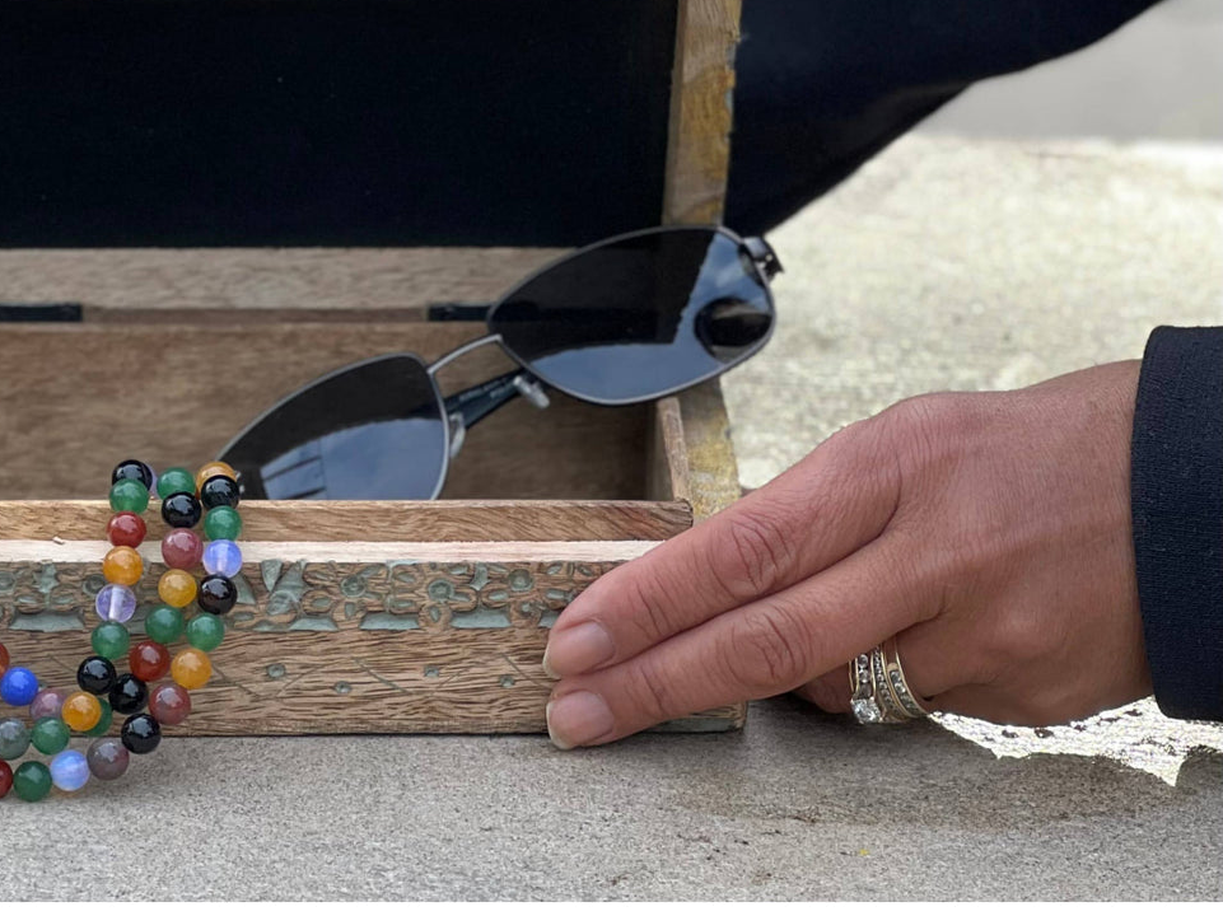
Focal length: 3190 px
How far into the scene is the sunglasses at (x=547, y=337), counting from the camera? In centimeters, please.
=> Roughly 72.0 centimeters from the viewpoint.
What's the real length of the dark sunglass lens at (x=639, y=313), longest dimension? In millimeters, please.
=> Around 61 millimeters, longest side.
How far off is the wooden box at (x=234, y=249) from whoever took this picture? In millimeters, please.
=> Looks like 730 millimeters.
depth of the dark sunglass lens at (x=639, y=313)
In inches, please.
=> That's 28.1 inches.
